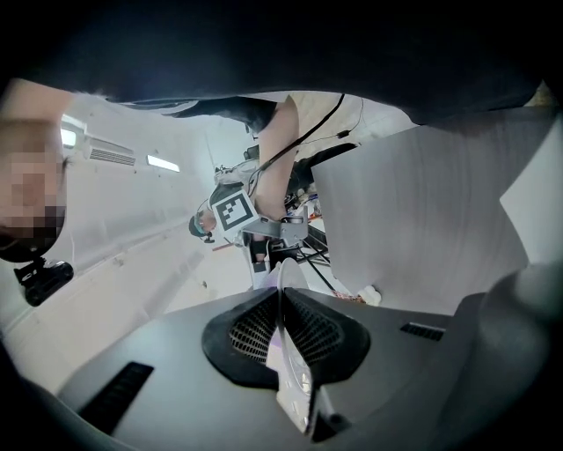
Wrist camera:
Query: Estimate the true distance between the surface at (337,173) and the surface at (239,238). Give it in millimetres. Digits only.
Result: 551
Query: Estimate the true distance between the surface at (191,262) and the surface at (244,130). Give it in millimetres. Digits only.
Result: 4556
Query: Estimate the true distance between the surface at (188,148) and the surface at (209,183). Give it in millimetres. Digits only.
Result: 1440
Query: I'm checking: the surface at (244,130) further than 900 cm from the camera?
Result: nope
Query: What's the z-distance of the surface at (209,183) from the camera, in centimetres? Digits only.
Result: 398.7
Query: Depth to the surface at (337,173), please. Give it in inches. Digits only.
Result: 22.6
